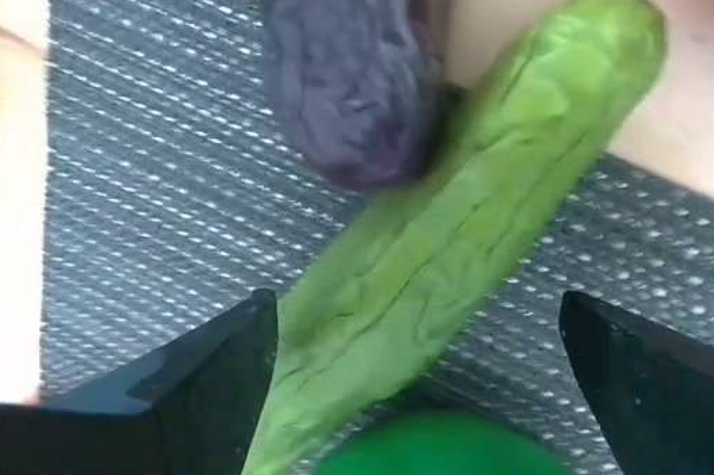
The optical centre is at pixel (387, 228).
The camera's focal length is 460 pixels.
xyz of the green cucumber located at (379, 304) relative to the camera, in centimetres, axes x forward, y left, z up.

(10.3, 0.1, -1.7)

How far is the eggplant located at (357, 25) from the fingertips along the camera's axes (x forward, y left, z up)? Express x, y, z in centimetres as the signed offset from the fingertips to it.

(-2.6, 1.5, 5.6)

